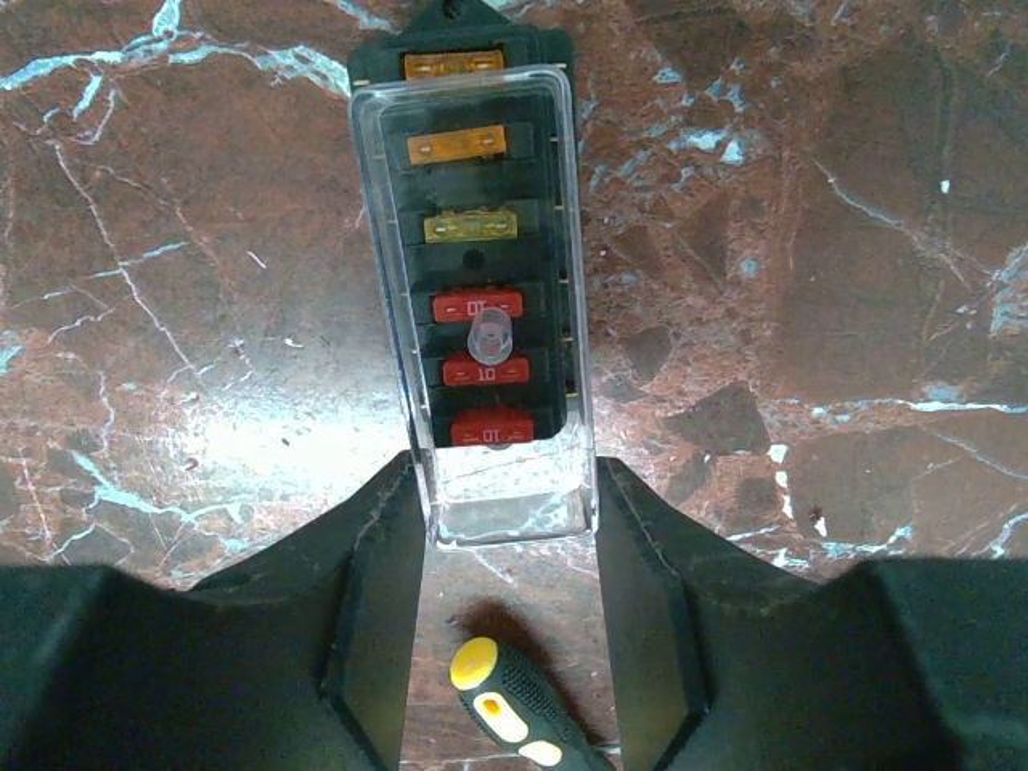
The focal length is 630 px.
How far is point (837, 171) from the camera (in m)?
0.160
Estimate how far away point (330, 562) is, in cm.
8.1
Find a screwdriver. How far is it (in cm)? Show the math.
Pixel: (508, 697)
Edges: (494, 739), (556, 693)
Span in pixels = sqrt((556 - 494)^2 + (739 - 693)^2) = 77 px
True span ≈ 2.4 cm
Depth = focal length * true span / span in pixels = 630 * 2.4 / 77 = 19.6 cm
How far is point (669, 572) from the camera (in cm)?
8.0
